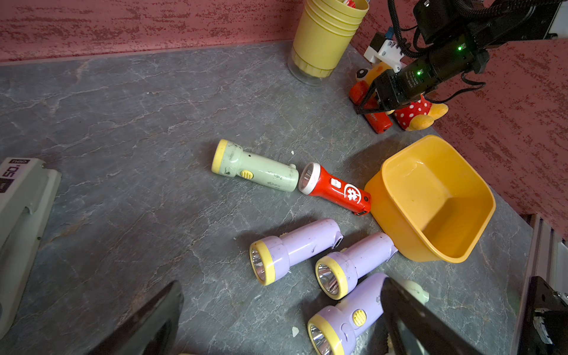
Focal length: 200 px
gripper lateral delta to the lilac flashlight seen at (275, 253) (cm; count left as positive): 0.7
the lilac flashlight seen at (275, 253) approach depth from the jaw tips (cm): 9.5
